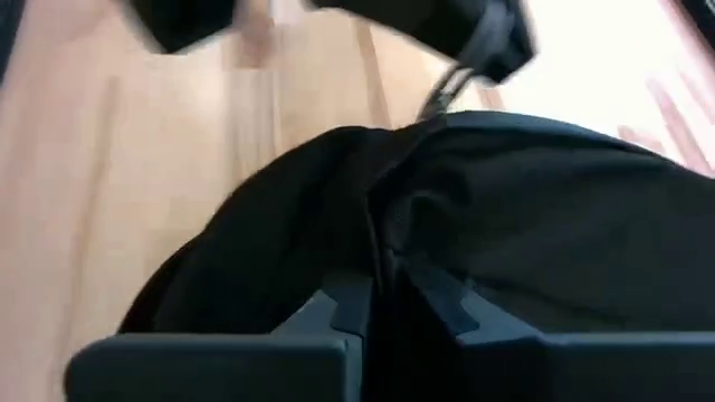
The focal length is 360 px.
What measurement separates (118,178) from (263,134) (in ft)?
0.350

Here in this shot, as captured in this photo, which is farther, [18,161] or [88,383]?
[18,161]

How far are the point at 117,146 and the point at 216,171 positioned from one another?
73 millimetres

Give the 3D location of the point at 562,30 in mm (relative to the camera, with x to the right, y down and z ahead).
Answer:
(230, -192, 401)

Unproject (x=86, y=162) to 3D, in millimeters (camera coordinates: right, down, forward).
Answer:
(-193, -29, 256)

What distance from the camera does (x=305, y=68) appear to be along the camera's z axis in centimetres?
32.2

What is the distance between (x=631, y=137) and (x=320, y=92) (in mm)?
308

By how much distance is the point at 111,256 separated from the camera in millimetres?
235

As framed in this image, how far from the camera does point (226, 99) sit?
11.65 inches

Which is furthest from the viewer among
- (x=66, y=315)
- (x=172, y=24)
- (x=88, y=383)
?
(x=66, y=315)

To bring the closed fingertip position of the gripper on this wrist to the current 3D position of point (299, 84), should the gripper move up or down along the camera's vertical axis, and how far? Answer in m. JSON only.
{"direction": "up", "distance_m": 0.121}

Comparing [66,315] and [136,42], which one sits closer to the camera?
[66,315]

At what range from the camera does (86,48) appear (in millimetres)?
291

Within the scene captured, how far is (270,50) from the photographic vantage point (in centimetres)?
32.3

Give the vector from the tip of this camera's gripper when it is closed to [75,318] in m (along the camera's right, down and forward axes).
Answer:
(-0.182, 0.052, 0.109)

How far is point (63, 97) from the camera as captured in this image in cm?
27.2

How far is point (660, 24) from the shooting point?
17.11 inches

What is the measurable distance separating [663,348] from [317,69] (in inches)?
12.77

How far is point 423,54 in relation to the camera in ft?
1.161

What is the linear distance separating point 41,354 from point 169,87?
20.2 cm

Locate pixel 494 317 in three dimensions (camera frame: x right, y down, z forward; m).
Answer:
(0.024, 0.020, 0.064)

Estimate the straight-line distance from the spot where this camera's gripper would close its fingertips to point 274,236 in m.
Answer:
0.057

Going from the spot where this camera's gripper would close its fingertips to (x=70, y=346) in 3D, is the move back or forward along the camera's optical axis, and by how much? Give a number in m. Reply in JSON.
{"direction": "forward", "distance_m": 0.103}

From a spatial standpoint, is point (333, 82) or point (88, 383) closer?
point (88, 383)

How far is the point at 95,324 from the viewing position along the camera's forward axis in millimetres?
219

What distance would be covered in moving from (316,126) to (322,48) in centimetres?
8.6

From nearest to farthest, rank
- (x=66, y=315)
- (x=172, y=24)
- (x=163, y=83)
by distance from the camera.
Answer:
(x=172, y=24), (x=66, y=315), (x=163, y=83)
